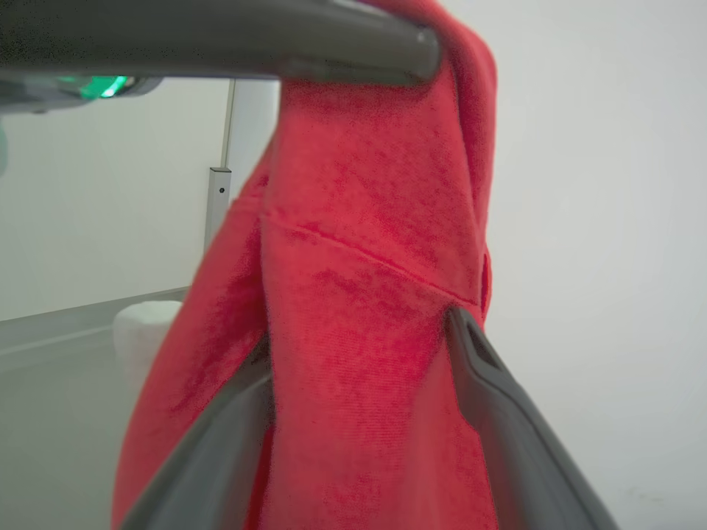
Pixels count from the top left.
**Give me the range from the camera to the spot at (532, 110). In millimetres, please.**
Roughly 520 millimetres.

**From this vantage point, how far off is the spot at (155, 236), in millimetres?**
761 millimetres.

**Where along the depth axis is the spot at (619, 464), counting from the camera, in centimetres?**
It's 48.1 centimetres away.

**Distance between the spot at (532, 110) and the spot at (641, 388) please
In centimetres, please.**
That's roughly 42.7 centimetres.

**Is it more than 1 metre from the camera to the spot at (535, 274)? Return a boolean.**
False

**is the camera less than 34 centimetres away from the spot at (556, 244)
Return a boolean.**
False

